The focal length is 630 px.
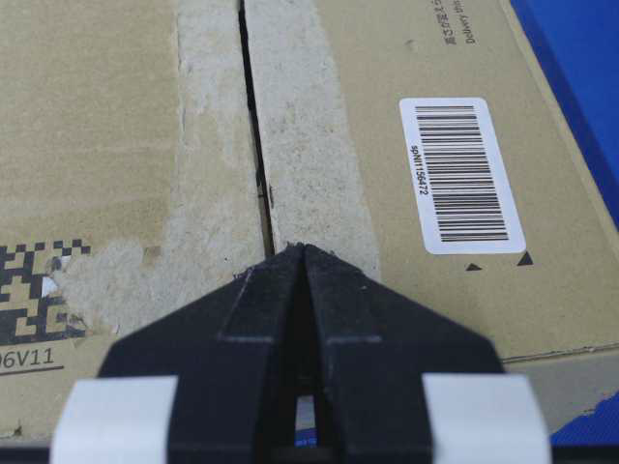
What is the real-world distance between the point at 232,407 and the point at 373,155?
0.116 metres

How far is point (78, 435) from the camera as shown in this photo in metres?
0.078

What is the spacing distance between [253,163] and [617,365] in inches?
4.47

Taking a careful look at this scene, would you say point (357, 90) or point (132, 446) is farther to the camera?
point (357, 90)

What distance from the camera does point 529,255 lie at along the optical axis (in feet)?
0.555

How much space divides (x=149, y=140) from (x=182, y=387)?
121 millimetres

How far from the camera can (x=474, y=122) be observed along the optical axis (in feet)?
0.627

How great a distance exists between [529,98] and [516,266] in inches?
2.41

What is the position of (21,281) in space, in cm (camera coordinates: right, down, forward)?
(-7.4, 1.1, 16.3)

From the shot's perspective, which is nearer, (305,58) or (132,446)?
(132,446)

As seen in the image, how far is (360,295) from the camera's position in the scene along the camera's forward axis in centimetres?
11.9

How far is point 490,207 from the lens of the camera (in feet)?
0.578

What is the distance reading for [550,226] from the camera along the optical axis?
0.174 meters

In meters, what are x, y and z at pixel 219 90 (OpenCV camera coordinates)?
(-0.027, -0.048, 0.200)

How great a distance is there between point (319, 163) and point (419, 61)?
2.06 inches

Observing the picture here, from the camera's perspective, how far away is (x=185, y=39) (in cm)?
21.2

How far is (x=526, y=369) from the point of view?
15.9 centimetres

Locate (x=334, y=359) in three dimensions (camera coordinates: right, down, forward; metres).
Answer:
(0.004, 0.017, 0.092)

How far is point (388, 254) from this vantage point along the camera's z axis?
6.62 inches

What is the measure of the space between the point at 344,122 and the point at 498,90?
0.051 meters
